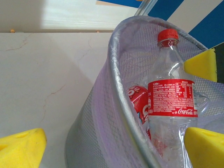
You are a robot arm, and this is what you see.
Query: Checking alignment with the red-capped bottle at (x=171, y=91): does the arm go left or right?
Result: Right, I think.
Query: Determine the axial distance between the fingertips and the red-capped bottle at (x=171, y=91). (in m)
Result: 0.079 m forward.
